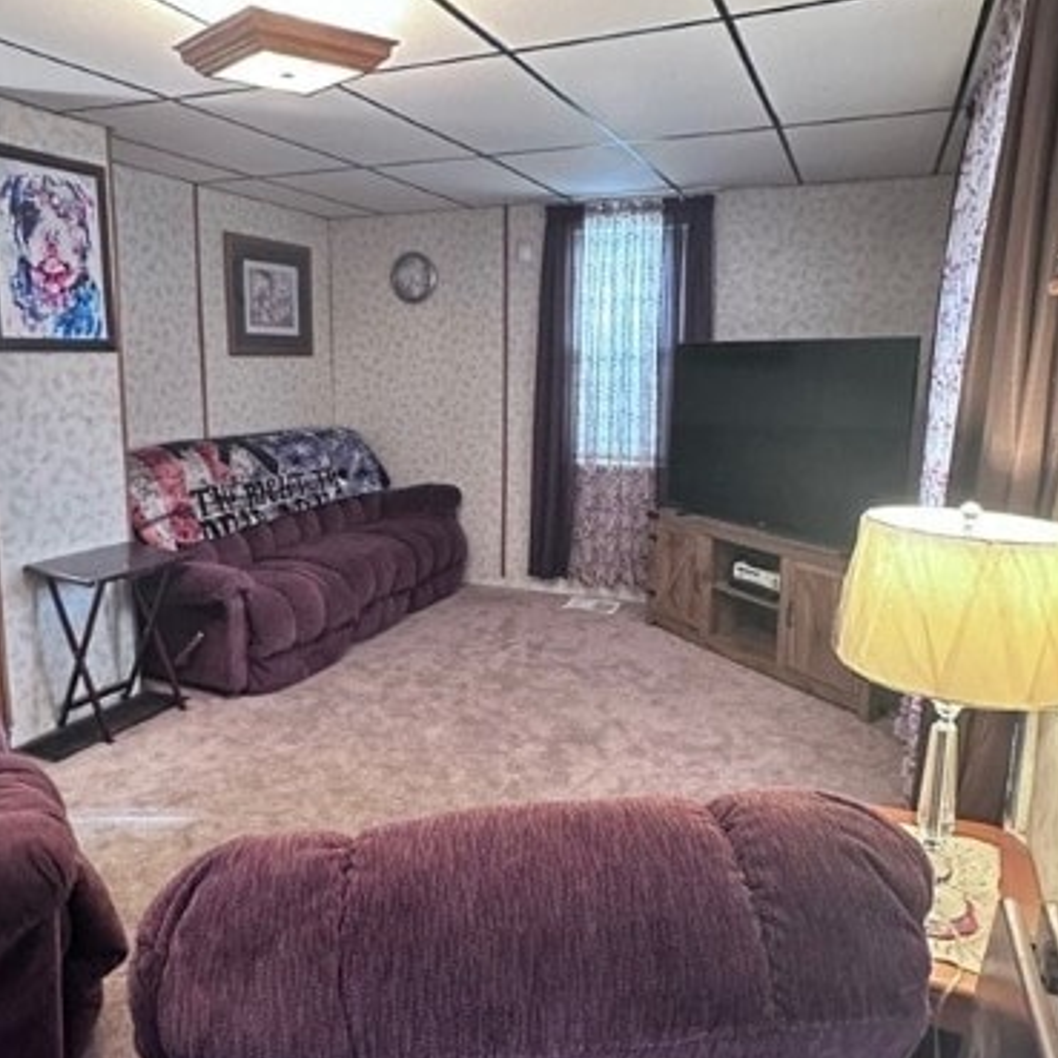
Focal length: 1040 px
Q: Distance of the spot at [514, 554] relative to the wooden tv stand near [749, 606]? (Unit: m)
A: 1.52 m
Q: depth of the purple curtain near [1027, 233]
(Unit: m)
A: 1.90 m
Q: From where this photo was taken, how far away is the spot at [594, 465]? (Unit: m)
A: 5.50 m
